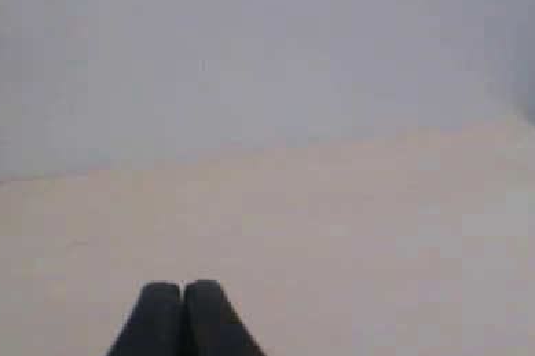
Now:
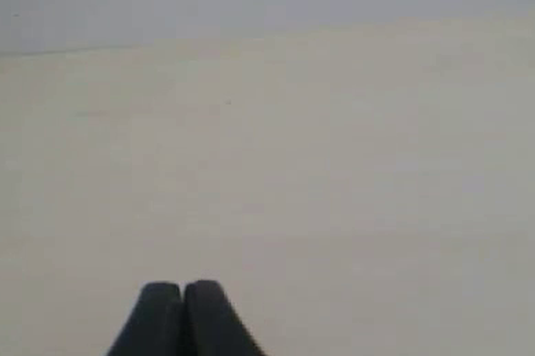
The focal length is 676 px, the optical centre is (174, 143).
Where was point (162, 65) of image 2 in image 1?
[148, 185]
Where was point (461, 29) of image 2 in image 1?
[437, 142]
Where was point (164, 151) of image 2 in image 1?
[150, 278]
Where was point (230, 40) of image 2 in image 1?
[213, 157]
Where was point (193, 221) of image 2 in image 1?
hidden
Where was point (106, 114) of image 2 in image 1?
[92, 239]
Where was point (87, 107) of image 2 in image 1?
[73, 232]
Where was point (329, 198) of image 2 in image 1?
[317, 325]
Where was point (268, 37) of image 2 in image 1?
[251, 154]
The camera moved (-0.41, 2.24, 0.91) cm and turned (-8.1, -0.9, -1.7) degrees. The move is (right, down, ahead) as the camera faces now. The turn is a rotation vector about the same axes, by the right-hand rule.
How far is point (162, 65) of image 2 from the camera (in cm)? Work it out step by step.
In image 1: (148, 185)
Lens distortion: small
With the camera's turn undone = (148, 185) rotated by (8.1, 0.9, 1.7) degrees = (159, 89)
Shift in y = 89 - 65 = 24 px
Pixels from centre = 89 - 143 = -54 px
Depth = (focal length × move down - pixels from centre × move ahead) / shift = (676 × 2.24 - (-54) × 0.91) / 24 = (1514.24 - (-49.14)) / 24 = 1563.38 / 24 = 65.1 cm
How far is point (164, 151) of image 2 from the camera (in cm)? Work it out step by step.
In image 1: (150, 278)
Lens distortion: small
With the camera's turn undone = (150, 278) rotated by (8.1, 0.9, 1.7) degrees = (158, 180)
Shift in y = 180 - 151 = 29 px
Pixels from centre = 180 - 143 = 37 px
Depth = (focal length × move down - pixels from centre × move ahead) / shift = (676 × 2.24 - 37 × 0.91) / 29 = (1514.24 - 33.67) / 29 = 1480.57 / 29 = 51.1 cm
